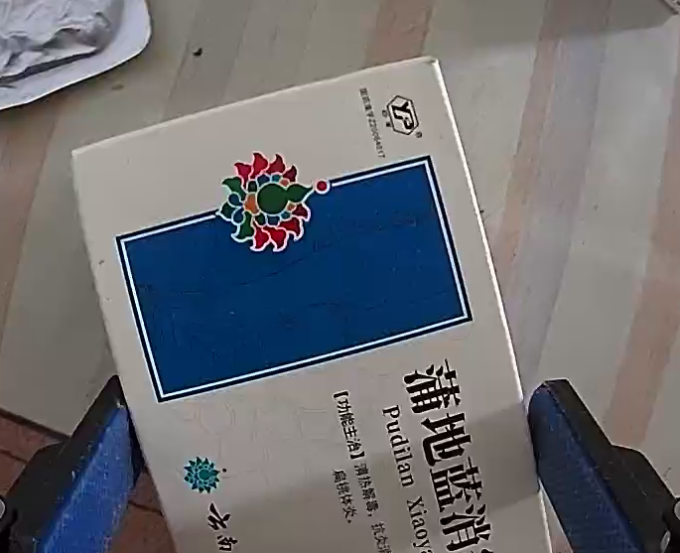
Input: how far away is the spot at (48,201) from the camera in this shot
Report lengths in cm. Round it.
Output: 12 cm
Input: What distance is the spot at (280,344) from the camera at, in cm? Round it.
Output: 10 cm
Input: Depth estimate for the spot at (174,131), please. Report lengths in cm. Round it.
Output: 10 cm
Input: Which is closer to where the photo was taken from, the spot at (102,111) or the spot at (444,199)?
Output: the spot at (444,199)
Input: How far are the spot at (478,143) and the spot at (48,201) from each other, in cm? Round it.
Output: 9 cm
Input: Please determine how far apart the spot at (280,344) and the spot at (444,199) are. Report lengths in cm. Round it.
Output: 4 cm
